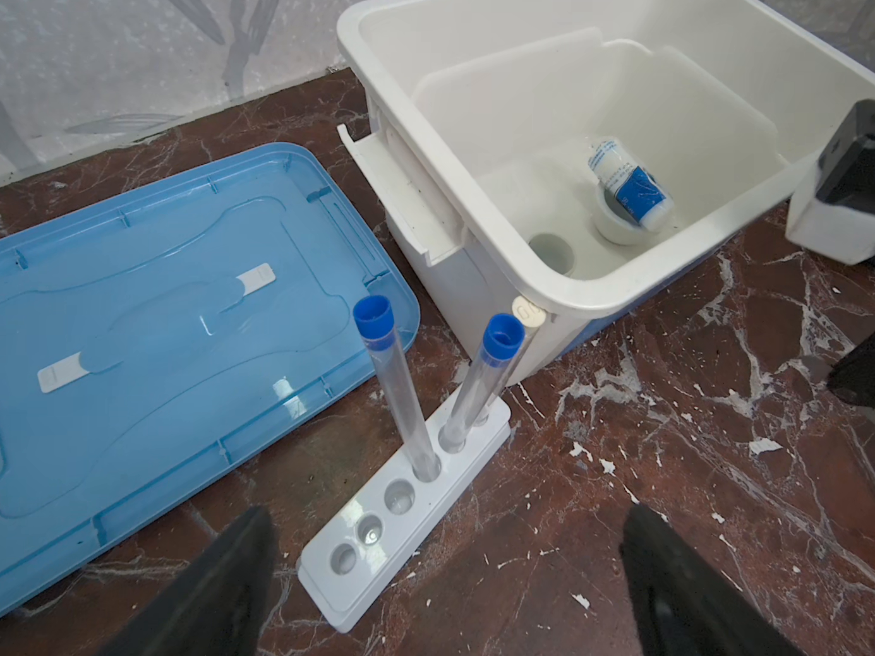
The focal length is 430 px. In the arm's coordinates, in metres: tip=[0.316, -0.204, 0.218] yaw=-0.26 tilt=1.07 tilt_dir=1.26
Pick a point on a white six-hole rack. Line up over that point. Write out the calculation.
White six-hole rack: at (369, 554)
Spot straight below the gripper: (410, 579)
Offset right in the picture ≈ -0.025 m
Offset up in the picture ≈ 0.009 m
Picture right, in the arm's axes = (cos(yaw), sin(yaw)) = (cos(-0.26), sin(-0.26)) = (0.966, -0.257)
Picture up, in the arm's axes = (-sin(yaw), cos(yaw)) = (0.257, 0.966)
Move = offset right × picture right + offset up × picture up = -0.025 × (0.966, -0.257) + 0.009 × (0.257, 0.966) = (-0.022, 0.015) m
Goal = tip + move = (0.316, -0.204) + (-0.022, 0.015) = (0.294, -0.189) m
Distance to move = √((-0.022)² + 0.015²) = 0.027 m
Lined up already (within 0.02 m)? 0.027 ≥ 0.02, so no
